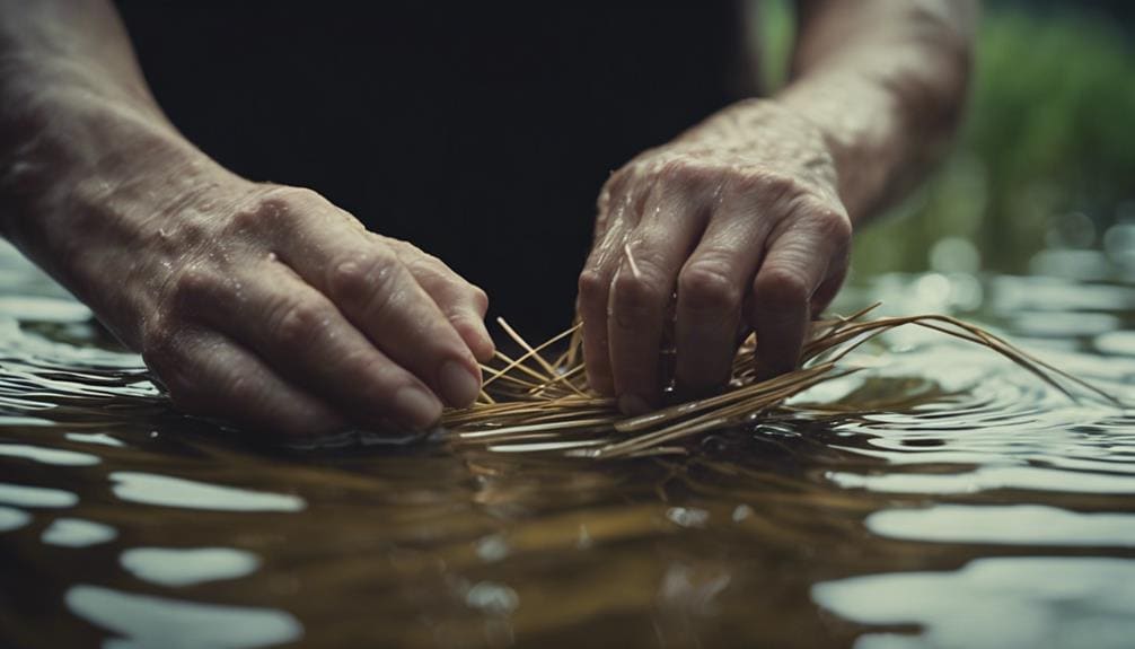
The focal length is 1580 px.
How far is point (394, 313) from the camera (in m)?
0.602
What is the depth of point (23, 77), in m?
0.748
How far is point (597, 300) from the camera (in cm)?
65.1
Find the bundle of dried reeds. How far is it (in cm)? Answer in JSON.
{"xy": [601, 431], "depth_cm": 64.7}
